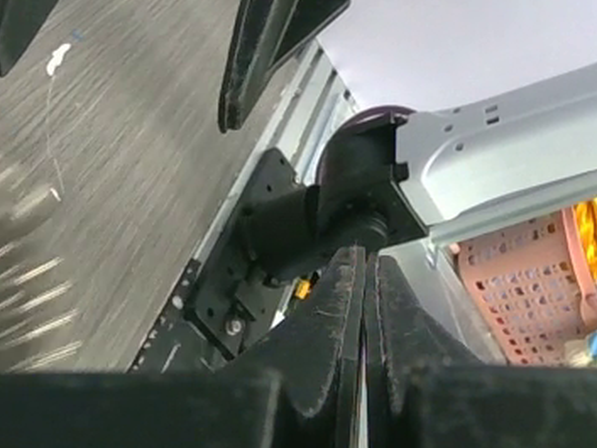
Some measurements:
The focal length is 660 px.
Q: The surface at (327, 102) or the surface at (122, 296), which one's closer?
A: The surface at (122, 296)
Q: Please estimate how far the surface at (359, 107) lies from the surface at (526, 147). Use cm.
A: About 42.4 cm
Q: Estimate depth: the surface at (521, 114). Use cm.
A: About 39.0 cm
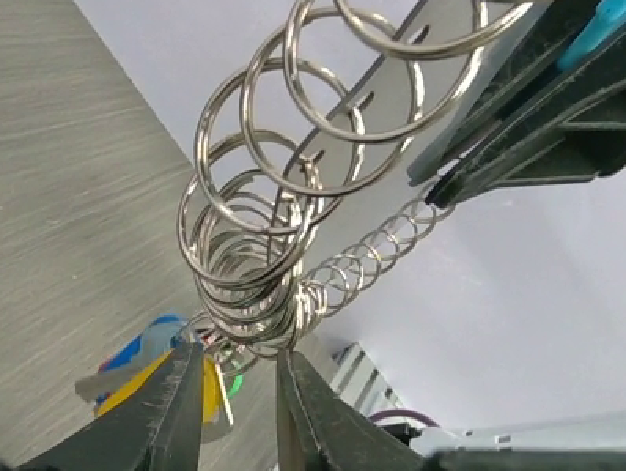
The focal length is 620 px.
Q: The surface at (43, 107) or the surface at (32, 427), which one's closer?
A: The surface at (32, 427)
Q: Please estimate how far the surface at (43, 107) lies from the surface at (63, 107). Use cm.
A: About 2.6 cm
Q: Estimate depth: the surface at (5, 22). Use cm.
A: About 60.4 cm
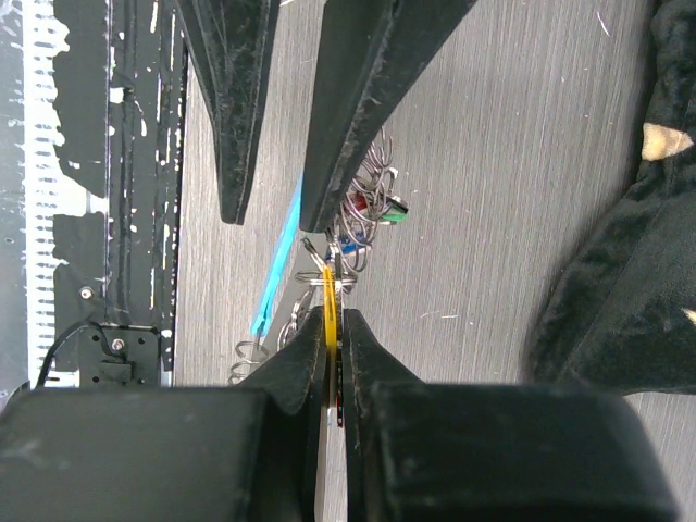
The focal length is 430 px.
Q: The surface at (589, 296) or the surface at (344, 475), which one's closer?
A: The surface at (589, 296)
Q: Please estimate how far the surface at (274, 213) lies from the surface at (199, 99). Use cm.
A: About 11.8 cm
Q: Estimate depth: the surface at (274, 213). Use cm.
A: About 39.6 cm
